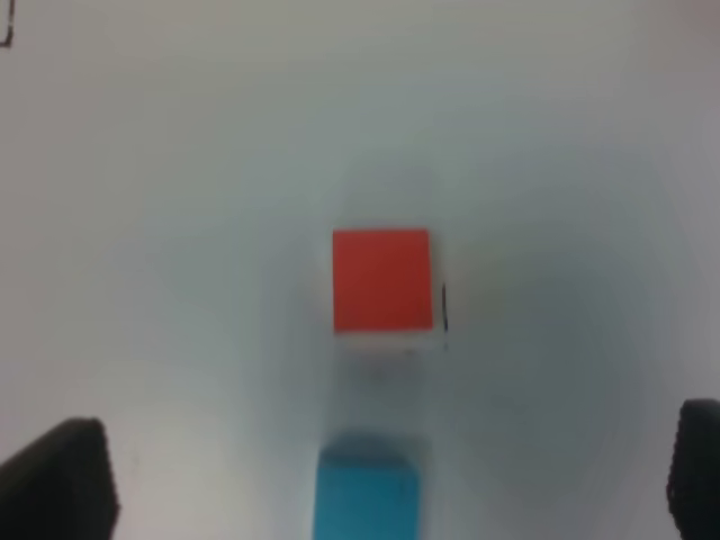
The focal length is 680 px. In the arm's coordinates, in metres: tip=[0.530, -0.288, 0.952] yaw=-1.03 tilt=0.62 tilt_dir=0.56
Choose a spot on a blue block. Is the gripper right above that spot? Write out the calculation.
Blue block: at (368, 493)
Spot straight below the gripper: (360, 434)
Offset right in the image ~ 0.003 m
Offset up in the image ~ -0.022 m
Image right, in the arm's axes = (cos(yaw), sin(yaw)) = (cos(-1.03), sin(-1.03)) = (0.515, -0.857)
Image up, in the arm's axes = (-sin(yaw), cos(yaw)) = (0.857, 0.515)
Move = offset right * image right + offset up * image up = 0.003 * (0.515, -0.857) + (-0.022) * (0.857, 0.515) = (-0.017, -0.014) m
Target = tip + move = (0.530, -0.288) + (-0.017, -0.014) = (0.513, -0.302) m
Distance to move = sqrt((-0.017)**2 + (-0.014)**2) = 0.022 m
Lined up (within 0.02 m)? 0.022 >= 0.02, so no
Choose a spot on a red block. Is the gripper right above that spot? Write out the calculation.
Red block: at (384, 281)
Spot straight below the gripper: (360, 434)
Offset right in the image ~ 0.009 m
Offset up in the image ~ 0.058 m
Image right, in the arm's axes = (cos(yaw), sin(yaw)) = (cos(-1.03), sin(-1.03)) = (0.515, -0.857)
Image up, in the arm's axes = (-sin(yaw), cos(yaw)) = (0.857, 0.515)
Move = offset right * image right + offset up * image up = 0.009 * (0.515, -0.857) + 0.058 * (0.857, 0.515) = (0.054, 0.022) m
Target = tip + move = (0.530, -0.288) + (0.054, 0.022) = (0.584, -0.266) m
Distance to move = sqrt(0.054**2 + 0.022**2) = 0.058 m
Lined up (within 0.02 m)? 0.058 >= 0.02, so no
